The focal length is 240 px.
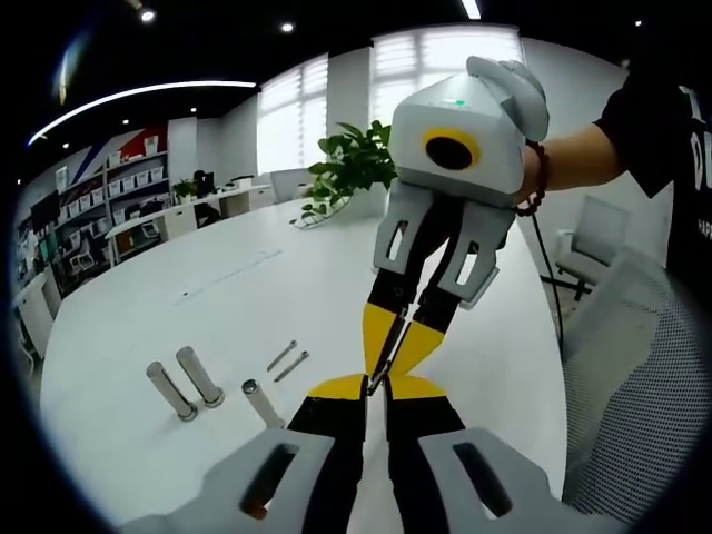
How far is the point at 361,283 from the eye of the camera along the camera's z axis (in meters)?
0.40

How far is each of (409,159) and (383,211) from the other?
0.77 m

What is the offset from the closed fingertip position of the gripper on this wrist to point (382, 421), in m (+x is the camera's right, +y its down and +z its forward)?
(0.007, 0.070, 0.057)

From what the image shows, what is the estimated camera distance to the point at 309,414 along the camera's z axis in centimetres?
7.0

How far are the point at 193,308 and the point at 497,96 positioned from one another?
45.0 cm

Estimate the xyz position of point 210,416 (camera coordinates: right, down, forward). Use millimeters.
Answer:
(-151, 139, 153)

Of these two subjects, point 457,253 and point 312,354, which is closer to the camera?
point 457,253

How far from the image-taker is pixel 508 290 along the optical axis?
14.37 inches

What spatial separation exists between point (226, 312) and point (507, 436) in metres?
0.39

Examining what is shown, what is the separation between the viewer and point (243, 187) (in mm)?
3390

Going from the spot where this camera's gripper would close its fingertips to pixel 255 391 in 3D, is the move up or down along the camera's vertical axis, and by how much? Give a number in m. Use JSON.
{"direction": "down", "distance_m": 0.022}

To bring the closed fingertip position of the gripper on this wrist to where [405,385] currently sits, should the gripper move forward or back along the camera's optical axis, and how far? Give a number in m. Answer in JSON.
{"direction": "back", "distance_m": 0.023}

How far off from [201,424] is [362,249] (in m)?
0.46

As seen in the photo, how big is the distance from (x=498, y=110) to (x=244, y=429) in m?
0.28

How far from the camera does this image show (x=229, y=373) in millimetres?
207

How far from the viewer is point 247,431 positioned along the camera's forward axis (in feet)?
0.49

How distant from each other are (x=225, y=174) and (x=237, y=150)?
0.80 metres

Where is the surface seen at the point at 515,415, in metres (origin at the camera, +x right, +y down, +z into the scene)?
(0.136, 0.135, 0.157)

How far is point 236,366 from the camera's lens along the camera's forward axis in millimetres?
217

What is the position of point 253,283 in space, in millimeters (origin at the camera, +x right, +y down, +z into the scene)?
(-214, 23, 395)

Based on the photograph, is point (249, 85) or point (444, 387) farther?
point (249, 85)

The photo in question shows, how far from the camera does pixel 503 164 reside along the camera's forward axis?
87 mm

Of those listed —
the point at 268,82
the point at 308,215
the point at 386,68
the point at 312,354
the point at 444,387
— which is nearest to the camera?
the point at 444,387

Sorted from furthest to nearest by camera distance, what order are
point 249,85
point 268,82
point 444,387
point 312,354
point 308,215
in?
point 268,82 > point 249,85 > point 308,215 > point 312,354 > point 444,387

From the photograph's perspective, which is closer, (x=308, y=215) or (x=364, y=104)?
(x=308, y=215)

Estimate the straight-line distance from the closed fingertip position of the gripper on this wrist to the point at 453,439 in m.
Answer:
0.07

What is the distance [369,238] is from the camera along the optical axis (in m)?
0.62
